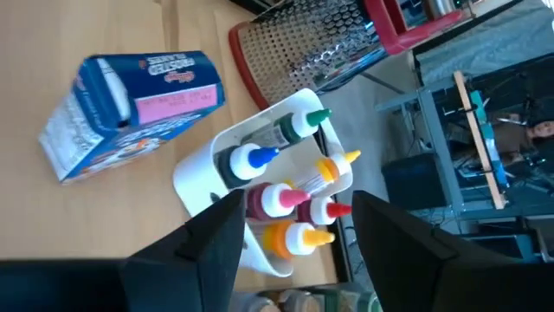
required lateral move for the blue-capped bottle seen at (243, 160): Left
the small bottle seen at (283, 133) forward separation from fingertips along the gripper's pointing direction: 0.19 metres
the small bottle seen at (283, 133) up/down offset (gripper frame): 0.03 metres down
